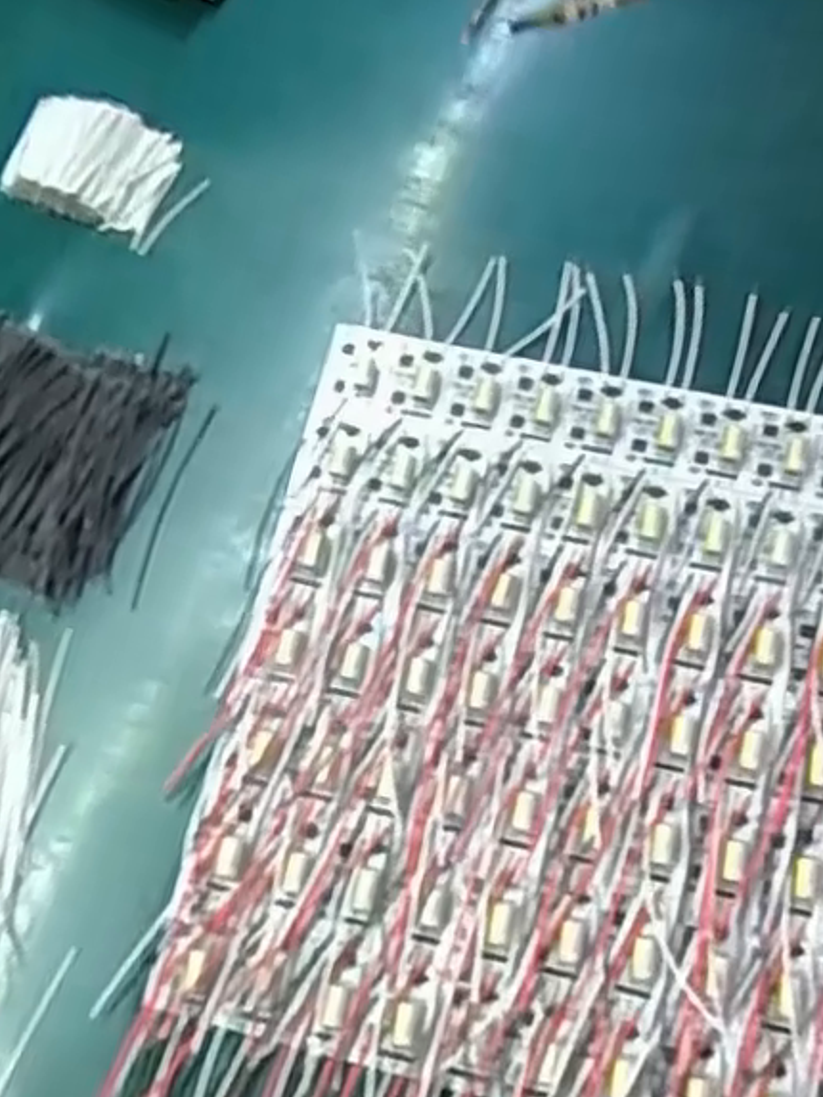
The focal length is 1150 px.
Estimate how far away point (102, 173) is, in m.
0.455
